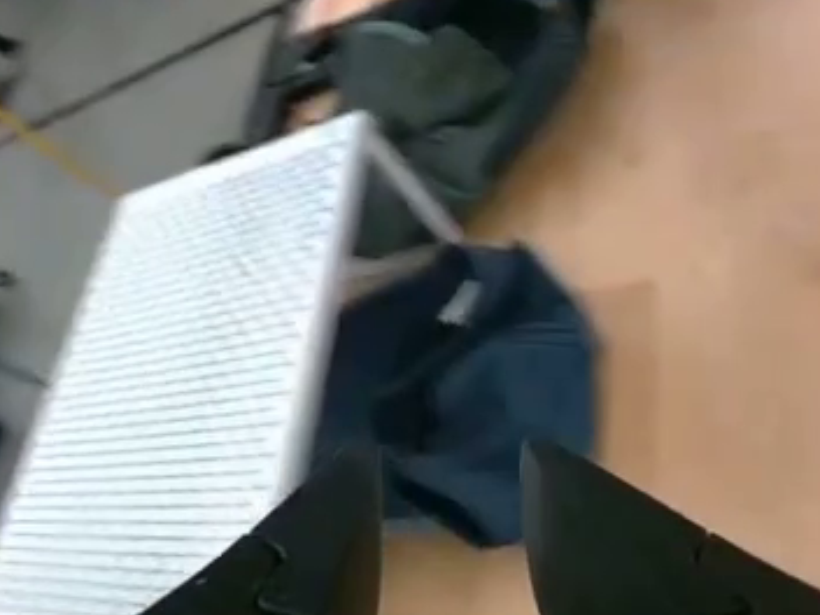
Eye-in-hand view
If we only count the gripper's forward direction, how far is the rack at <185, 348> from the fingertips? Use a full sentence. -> In the gripper's forward direction, the gap from the tips to the rack at <185, 348> measures 0.301 meters.
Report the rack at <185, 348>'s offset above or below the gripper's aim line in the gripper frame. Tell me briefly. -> It's 0.099 meters down.
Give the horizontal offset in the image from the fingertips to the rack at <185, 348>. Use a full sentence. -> For the fingers to line up with the rack at <185, 348>, the hand should shift 0.119 meters left.
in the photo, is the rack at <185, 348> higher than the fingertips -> Yes.
